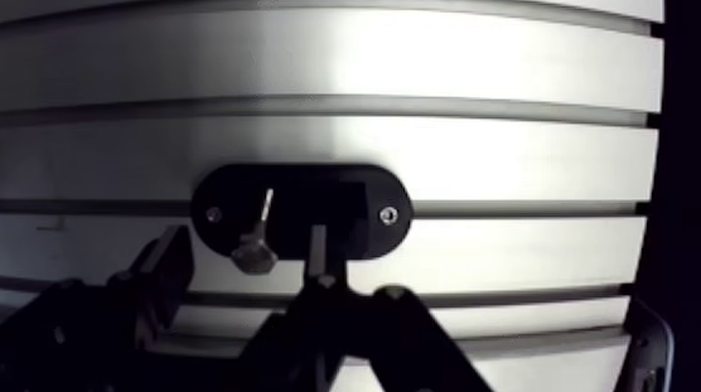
Operator: Estimate the real-world distance between the surface at (535,262) and the surface at (590,202). Round it. Reply in plain English.
Robot: It's about 5 cm.
Operator: Can you tell how far the surface at (590,202) is from the camera? Round it. Reply in plain English.
Robot: It's about 24 cm away.
Operator: I need to know: is the surface at (605,323) over 39 cm from the camera? True or false?
Robot: false
Operator: What depth does the camera see the surface at (57,255) at? Round it. Reply in plain English.
Robot: 23 cm from the camera.
Operator: i need the depth for the surface at (158,179)
Round it. Reply in plain English.
Robot: 23 cm, roughly.
Operator: Estimate, in the real 3D scene, the distance from the surface at (158,179) to the surface at (605,323). Round it. Reply in plain English.
Robot: Roughly 26 cm in a straight line.
Operator: From this vantage point, how far off is the surface at (594,364)? Round it. Reply in plain English.
Robot: That's 25 cm.
Operator: What's the camera's distance to the surface at (526,183)? Round it. Reply in plain English.
Robot: Looks like 23 cm.
